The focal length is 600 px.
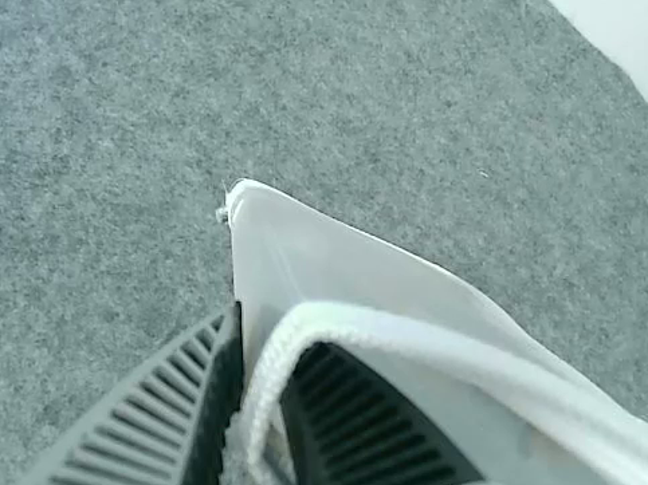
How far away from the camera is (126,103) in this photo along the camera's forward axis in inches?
11.88

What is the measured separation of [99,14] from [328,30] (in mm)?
122

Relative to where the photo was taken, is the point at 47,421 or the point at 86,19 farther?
the point at 86,19

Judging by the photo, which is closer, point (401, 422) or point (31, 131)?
point (401, 422)

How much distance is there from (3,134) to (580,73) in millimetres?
333

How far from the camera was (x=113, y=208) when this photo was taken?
11.22 inches

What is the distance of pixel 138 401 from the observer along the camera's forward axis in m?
0.098

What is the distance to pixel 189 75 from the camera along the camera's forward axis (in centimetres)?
31.5

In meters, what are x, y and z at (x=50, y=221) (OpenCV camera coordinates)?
(-0.125, -0.009, 0.276)

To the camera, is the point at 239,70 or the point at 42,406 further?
the point at 239,70

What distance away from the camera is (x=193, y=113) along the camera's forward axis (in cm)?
31.0

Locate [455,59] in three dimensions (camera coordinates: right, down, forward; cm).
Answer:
(7.8, -10.9, 36.6)

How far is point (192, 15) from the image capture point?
1.070 feet

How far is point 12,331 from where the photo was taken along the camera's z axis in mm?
258

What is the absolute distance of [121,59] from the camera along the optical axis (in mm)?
308

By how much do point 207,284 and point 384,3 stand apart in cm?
20.1

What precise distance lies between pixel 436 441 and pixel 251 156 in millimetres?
242
